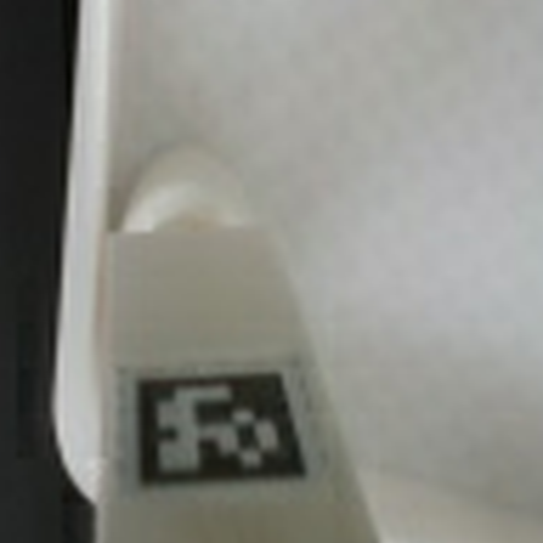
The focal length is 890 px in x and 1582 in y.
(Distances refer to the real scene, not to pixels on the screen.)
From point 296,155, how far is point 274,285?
0.060m

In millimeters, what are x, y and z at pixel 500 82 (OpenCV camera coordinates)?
(49, -23, 205)

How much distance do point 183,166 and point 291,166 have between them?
26mm

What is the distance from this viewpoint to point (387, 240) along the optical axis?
20.8 centimetres

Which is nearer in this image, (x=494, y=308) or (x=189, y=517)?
(x=189, y=517)

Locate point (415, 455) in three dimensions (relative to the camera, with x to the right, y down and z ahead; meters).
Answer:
(0.034, 0.025, 0.215)

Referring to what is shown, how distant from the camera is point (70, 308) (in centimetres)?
17.7

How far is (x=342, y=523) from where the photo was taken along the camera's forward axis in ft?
0.319

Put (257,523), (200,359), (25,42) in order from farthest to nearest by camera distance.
(25,42)
(200,359)
(257,523)

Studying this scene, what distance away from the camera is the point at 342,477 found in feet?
0.341

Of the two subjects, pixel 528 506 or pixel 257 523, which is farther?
pixel 528 506

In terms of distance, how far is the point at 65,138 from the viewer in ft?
0.669

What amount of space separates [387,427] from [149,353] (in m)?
0.098

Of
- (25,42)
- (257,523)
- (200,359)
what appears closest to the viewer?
(257,523)

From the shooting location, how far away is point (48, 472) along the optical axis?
215 millimetres

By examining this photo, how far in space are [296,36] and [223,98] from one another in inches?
0.69

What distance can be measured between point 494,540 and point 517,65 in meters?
0.059

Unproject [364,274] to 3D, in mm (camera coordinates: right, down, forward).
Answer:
(21, 1, 209)

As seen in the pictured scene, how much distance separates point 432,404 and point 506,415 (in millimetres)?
17

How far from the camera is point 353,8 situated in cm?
20.0

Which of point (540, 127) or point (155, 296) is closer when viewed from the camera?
point (155, 296)

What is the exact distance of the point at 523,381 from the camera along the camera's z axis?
21.4 centimetres

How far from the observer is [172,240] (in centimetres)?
16.1
